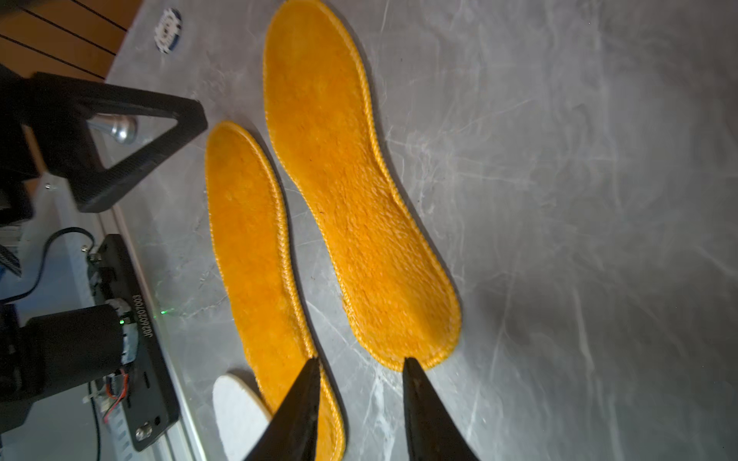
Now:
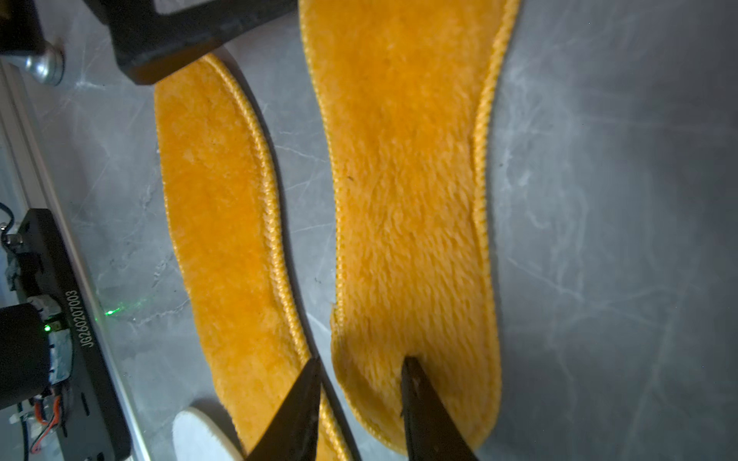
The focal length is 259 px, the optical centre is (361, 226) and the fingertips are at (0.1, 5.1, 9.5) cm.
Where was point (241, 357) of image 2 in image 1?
[262, 331]
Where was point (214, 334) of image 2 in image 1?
[244, 317]
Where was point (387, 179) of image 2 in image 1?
[340, 203]
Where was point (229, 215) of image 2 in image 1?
[255, 235]
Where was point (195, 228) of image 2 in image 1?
[232, 244]
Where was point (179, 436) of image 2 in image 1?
[217, 396]
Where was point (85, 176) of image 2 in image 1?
[149, 210]
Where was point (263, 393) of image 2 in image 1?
[277, 355]
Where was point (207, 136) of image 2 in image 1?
[240, 182]
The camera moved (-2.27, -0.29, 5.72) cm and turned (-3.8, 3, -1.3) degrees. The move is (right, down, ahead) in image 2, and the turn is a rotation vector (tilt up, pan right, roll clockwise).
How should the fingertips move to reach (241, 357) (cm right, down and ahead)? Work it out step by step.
Match in image 1: (262, 331)
Lens distortion: small
Corrected for the turn = (262, 331) rotated by (3.8, -3, 1.3) degrees = (247, 311)
Shift in y = 311 - 357 = -46 px
Pixels from centre = 311 - 226 = 85 px
Depth = (focal length · move down - pixels from centre · move ahead) / shift = (259 · (-0.29) - 85 · 5.72) / (-46) = (-75.11 - 486.2) / (-46) = -561.31 / (-46) = 12.2 cm
Right of the camera ≈ -5.7 cm
Down from the camera ≈ 5.8 cm
Offset = (right, down, depth) - fingertips = (-5.7, 5.8, 12.2) - (0.1, 5.1, 9.5) = (-5.8, 0.7, 2.7) cm
Is that point where the fingertips would close? no
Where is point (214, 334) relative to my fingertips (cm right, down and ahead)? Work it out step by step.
Match in image 1: (244, 317)
Lens distortion: small
Corrected for the turn = (244, 317) rotated by (3.8, -3, 1.3) degrees = (228, 297)
Shift in y = 297 - 334 = -37 px
Pixels from centre = 297 - 226 = 71 px
Depth = (focal length · move down - pixels from centre · move ahead) / shift = (259 · (-0.29) - 71 · 5.72) / (-37) = (-75.11 - 406.12) / (-37) = -481.23 / (-37) = 13.0 cm
Right of the camera ≈ -7.4 cm
Down from the camera ≈ 5.1 cm
Offset = (right, down, depth) - fingertips = (-7.4, 5.1, 13.0) - (0.1, 5.1, 9.5) = (-7.5, 0.0, 3.5) cm
Is that point where the fingertips would close? no
